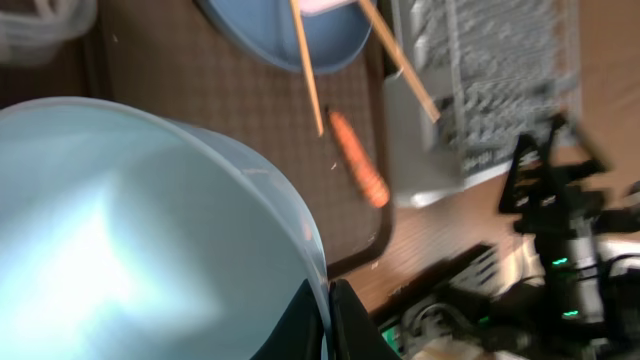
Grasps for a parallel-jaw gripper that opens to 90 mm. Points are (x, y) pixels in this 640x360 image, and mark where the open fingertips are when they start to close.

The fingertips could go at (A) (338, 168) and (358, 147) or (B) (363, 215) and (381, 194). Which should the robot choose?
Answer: A

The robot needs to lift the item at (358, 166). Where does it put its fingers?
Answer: [[335, 174], [367, 154]]

